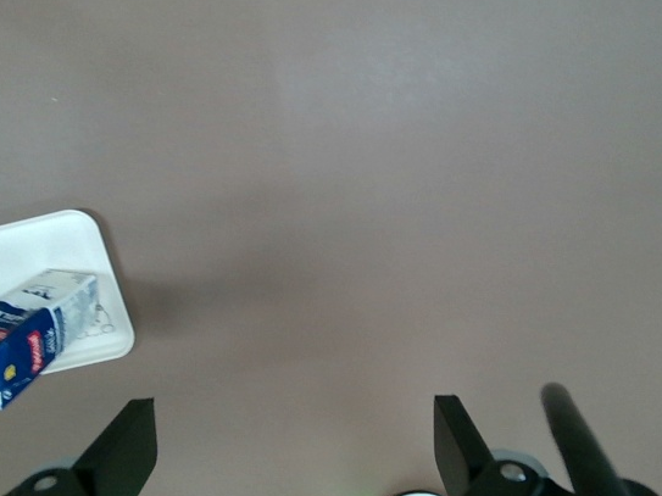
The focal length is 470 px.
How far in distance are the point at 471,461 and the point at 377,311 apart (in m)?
0.56

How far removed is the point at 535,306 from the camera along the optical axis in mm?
680

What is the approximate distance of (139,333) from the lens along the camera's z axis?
0.68 metres

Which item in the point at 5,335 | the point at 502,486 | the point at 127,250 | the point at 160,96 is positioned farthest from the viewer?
the point at 127,250

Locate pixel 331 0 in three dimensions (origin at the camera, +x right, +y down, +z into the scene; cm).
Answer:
(0.0, -30.6, 57.0)

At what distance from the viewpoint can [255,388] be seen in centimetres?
70.4

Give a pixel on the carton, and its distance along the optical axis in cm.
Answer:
[9,340], 47.8 cm

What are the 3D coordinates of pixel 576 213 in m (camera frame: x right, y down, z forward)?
(0.336, -0.047, 0.646)

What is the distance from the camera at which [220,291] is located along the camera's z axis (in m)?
0.66

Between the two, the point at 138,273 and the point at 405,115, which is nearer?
the point at 405,115

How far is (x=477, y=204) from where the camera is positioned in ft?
2.10

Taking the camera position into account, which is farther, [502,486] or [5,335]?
[5,335]

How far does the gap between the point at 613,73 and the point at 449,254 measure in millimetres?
313

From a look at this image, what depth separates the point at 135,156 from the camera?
0.61m

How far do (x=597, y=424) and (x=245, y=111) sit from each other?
0.70m

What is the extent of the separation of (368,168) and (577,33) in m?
0.31

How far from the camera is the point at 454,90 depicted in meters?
0.60

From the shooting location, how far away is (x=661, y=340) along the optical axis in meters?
0.70
